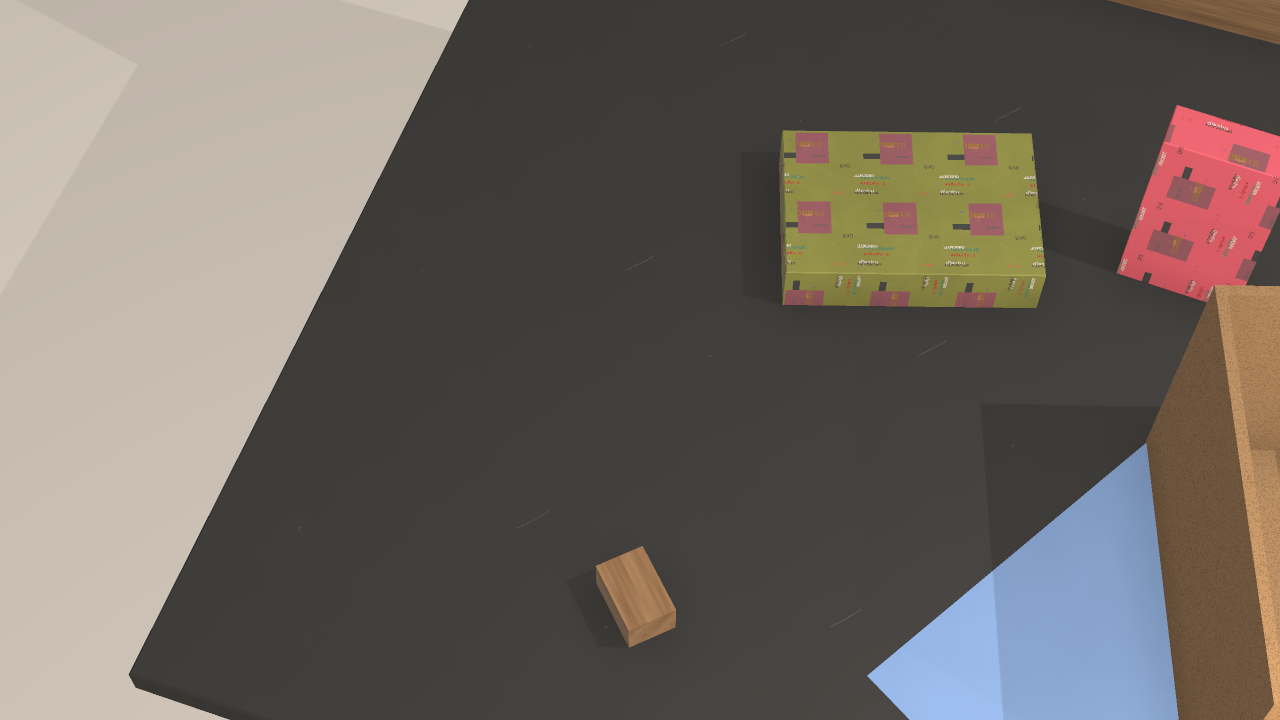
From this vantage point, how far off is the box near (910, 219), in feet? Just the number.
5.4
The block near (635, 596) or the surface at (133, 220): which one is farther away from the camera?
surface at (133, 220)
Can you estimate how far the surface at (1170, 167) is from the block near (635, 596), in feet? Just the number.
1.7
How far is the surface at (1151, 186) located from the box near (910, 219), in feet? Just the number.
0.6
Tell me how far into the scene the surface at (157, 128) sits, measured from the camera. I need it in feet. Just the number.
8.8
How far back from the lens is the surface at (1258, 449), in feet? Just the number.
5.2
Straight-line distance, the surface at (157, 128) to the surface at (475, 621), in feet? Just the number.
4.4
